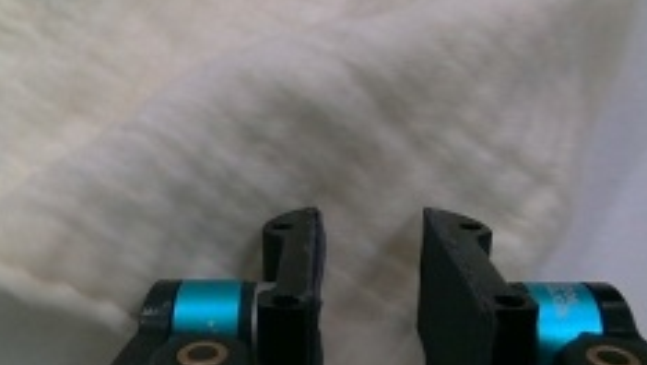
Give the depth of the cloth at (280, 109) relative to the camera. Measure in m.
approx. 0.105 m

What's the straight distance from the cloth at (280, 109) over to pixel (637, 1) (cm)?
approx. 11.5 cm

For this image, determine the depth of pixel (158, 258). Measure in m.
approx. 0.097 m

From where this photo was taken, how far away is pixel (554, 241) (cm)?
approx. 11.4 cm

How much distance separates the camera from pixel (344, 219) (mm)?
approx. 106 mm

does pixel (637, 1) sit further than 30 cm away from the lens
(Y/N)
N

